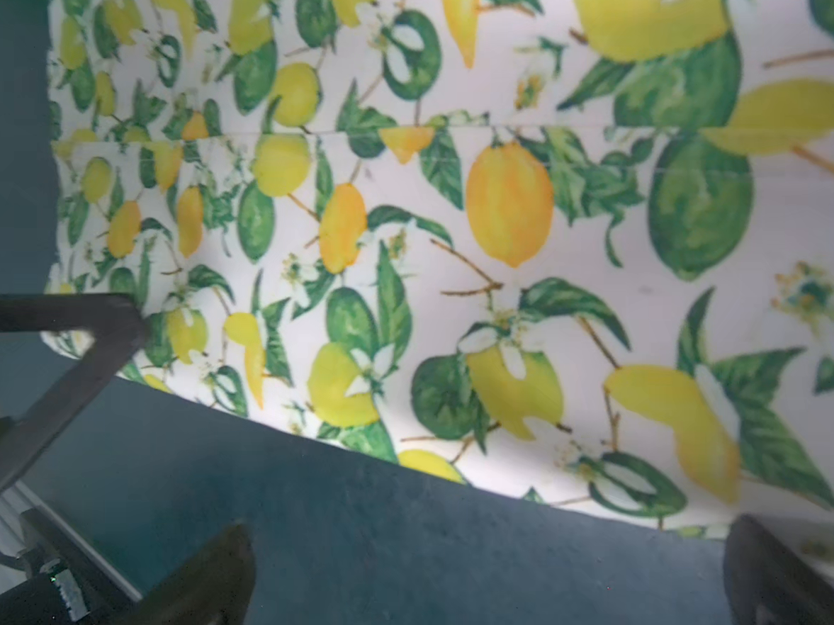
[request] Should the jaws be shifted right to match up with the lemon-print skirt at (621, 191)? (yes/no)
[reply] Yes
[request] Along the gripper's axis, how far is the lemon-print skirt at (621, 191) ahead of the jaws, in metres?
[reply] 0.039 m
